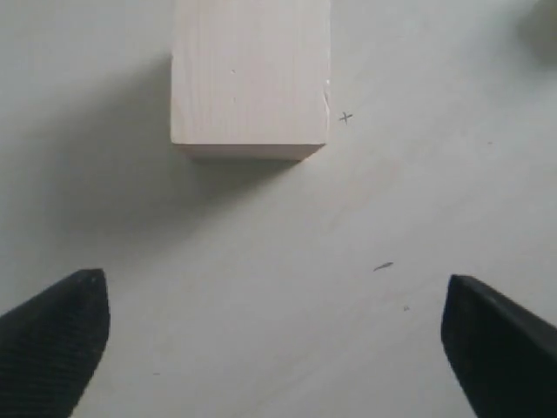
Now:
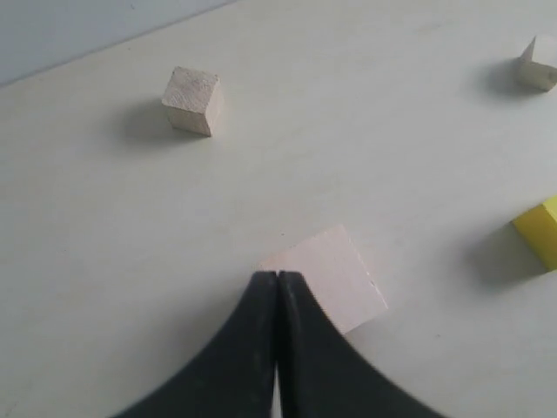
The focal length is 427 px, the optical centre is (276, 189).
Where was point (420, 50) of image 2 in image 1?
out of view
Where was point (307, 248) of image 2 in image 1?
[318, 39]
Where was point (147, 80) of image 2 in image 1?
out of view
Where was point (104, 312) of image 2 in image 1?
[15, 201]
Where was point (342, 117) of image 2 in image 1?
out of view
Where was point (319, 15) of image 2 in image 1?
out of view
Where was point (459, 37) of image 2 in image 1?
out of view
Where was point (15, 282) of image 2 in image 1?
out of view
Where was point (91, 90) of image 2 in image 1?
out of view
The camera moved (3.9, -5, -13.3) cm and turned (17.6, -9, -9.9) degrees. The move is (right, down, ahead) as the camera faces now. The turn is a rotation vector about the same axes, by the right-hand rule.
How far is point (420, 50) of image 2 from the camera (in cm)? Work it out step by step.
Same point in image 1: out of view, so can't triangulate
Depth ≈ 52.6 cm
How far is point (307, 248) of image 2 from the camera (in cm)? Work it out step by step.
Same point in image 1: (318, 39)
Lens distortion: small
With the camera's turn undone = (318, 39) rotated by (-17.6, 9, 9.9) degrees = (397, 188)
Parallax in x = 397 − 307 = 90 px
Pixels from centre = 397 − 276 = 121 px
Depth = (focal length × move right − pixels from centre × move ahead) ÷ parallax = (427 × 3.9 − 121 × (-13.3)) ÷ 90 = (1665.3 − (-1609.3)) ÷ 90 = 3274.6 ÷ 90 = 36.4 cm
